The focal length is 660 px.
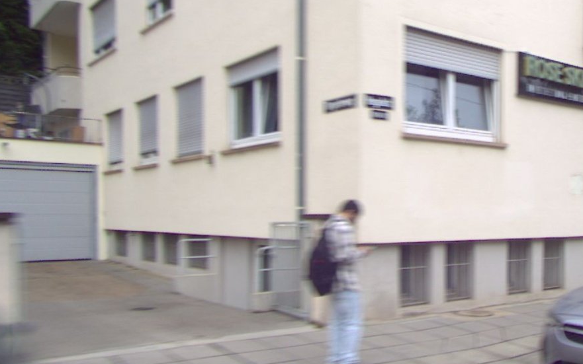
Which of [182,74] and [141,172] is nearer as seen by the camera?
[182,74]

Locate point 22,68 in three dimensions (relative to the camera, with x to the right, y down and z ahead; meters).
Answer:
(-10.41, -4.28, 28.61)

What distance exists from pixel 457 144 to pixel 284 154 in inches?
105

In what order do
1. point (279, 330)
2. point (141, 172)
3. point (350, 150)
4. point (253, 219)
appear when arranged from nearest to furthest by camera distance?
point (279, 330) → point (350, 150) → point (253, 219) → point (141, 172)

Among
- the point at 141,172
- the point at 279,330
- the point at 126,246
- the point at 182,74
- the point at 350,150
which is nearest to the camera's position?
the point at 279,330

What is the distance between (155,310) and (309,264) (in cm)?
500

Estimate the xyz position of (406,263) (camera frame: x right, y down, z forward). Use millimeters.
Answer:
(1601, 1085, 9002)

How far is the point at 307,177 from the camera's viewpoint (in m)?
9.70

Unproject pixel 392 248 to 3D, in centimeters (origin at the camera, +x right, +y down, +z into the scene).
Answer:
(138, 88, 890)

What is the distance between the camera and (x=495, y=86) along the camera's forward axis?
33.1ft

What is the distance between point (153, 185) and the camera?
15.2 m

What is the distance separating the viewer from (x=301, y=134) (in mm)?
9630

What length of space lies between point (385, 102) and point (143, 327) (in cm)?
420

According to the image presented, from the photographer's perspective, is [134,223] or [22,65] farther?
[22,65]

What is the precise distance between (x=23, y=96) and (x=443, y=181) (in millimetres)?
18124

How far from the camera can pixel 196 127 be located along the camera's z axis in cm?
1343

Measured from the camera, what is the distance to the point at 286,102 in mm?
10225

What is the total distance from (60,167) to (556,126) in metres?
12.6

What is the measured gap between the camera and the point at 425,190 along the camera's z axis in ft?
29.8

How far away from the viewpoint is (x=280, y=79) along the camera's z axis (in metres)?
10.4

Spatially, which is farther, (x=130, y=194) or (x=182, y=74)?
(x=130, y=194)

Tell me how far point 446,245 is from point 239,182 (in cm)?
380

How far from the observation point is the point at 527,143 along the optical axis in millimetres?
10276
